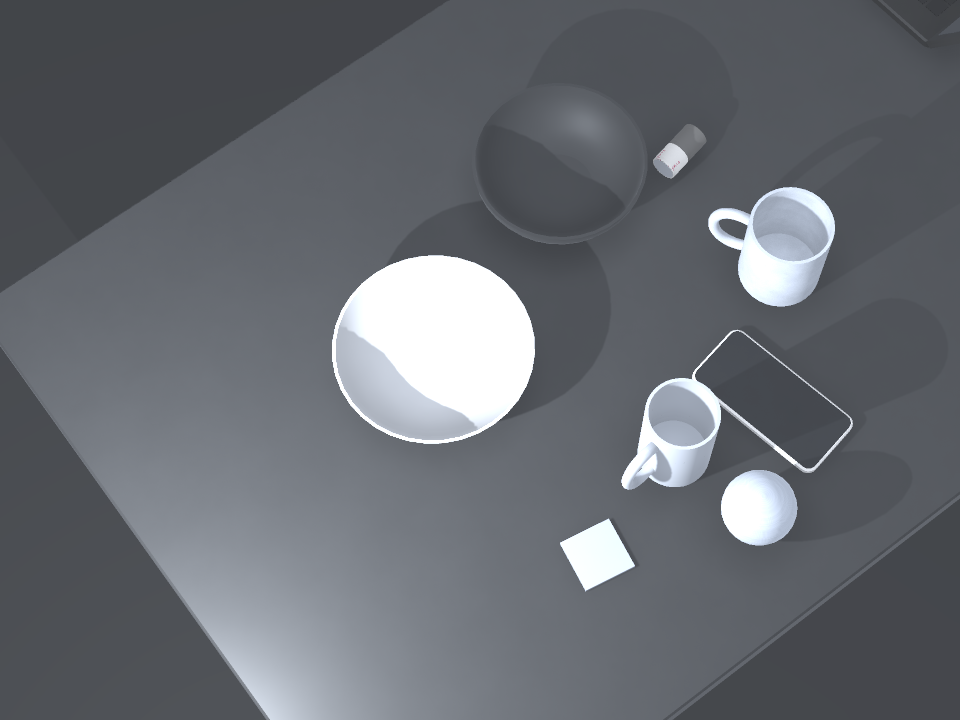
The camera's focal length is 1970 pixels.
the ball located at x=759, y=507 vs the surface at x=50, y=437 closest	the ball located at x=759, y=507
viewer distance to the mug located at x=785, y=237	6.1 feet
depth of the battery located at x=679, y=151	6.2 feet
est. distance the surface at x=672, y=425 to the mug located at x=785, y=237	0.7 feet
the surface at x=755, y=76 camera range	6.4 feet
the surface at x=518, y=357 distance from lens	5.9 feet
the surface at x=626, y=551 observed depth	5.8 feet
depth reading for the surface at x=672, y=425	5.9 feet
